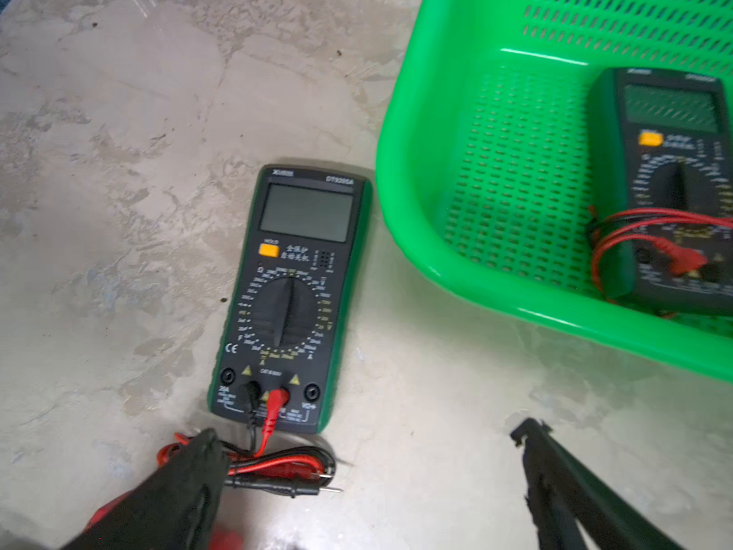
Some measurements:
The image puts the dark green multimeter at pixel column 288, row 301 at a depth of twenty-one centimetres.
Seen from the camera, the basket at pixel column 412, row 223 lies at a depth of fourteen centimetres.
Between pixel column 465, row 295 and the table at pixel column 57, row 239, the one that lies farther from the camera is the table at pixel column 57, row 239.
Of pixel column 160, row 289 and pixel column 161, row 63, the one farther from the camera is pixel column 161, row 63.
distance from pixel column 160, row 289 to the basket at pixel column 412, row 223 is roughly twenty-two centimetres
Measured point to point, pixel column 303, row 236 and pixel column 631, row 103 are twenty-six centimetres apart.
